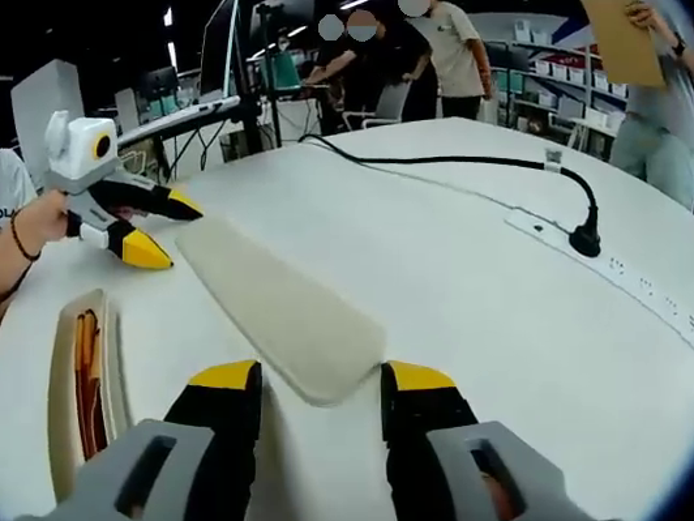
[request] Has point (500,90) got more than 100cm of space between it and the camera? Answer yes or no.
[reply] yes
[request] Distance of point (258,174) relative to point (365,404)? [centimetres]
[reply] about 36.5cm
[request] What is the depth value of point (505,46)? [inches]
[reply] about 83.2in
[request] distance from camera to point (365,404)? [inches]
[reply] about 4.5in
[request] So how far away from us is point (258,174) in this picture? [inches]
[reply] about 15.2in
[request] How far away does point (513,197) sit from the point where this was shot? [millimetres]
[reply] about 277mm
